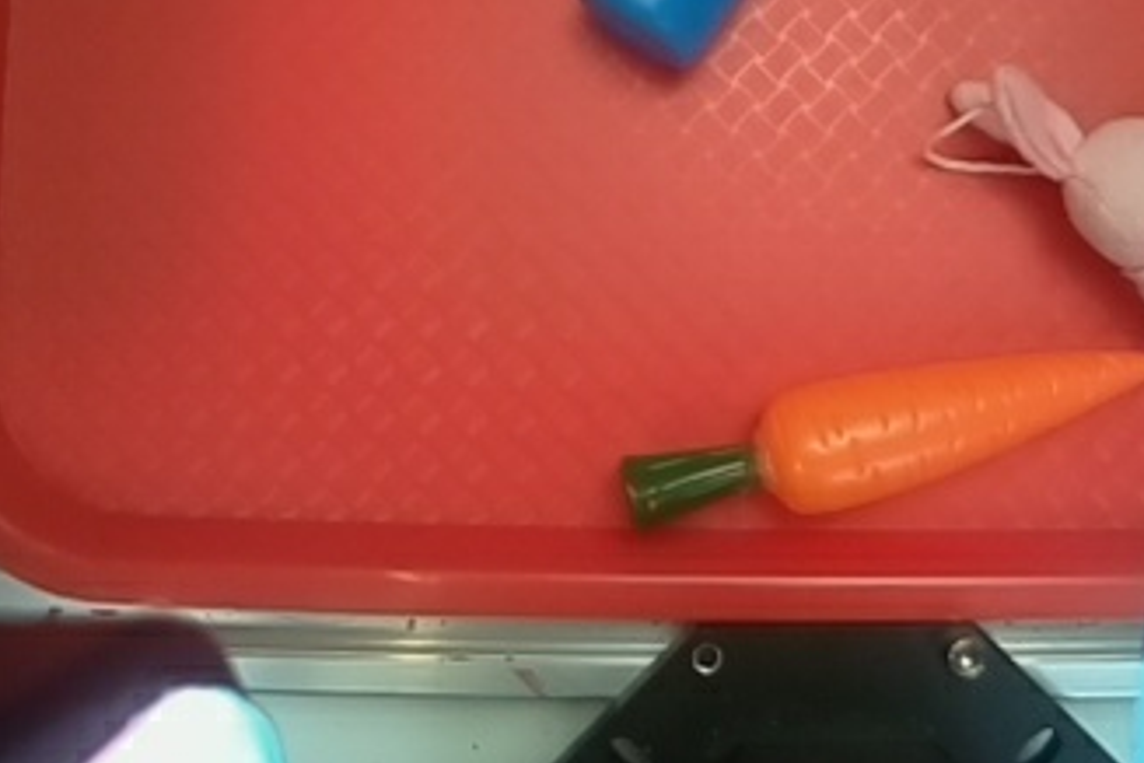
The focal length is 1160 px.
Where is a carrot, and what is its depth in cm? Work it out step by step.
Location: (872, 435)
Edges: (624, 487), (1138, 384)
Apparent size = sqrt((1138 - 624)**2 + (487 - 384)**2) = 524 px
Physical size ~ 11.7 cm
Distance from the camera = focal length * physical size / apparent size = 1160 * 11.7 / 524 = 25.9 cm
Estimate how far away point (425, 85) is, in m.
0.28
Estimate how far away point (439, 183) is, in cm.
27.3
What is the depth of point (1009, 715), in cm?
24.7
